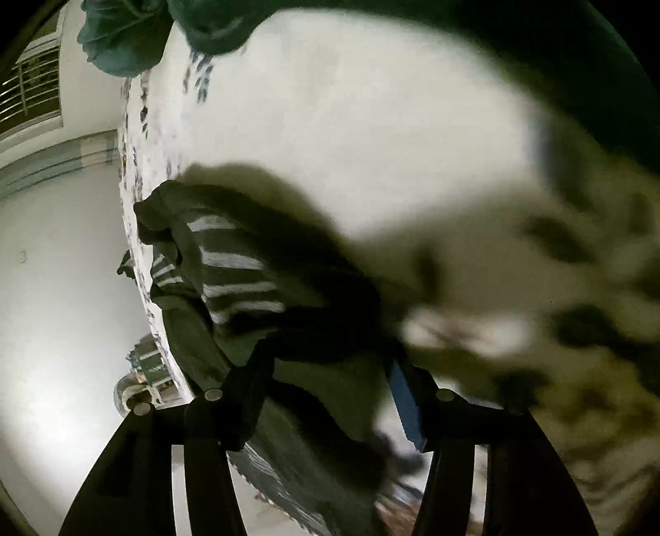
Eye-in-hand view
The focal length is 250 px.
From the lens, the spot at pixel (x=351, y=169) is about 9.2 cm away.
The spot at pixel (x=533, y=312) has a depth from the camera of 6.2 cm.
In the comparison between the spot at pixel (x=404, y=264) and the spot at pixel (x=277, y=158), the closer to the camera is the spot at pixel (x=404, y=264).
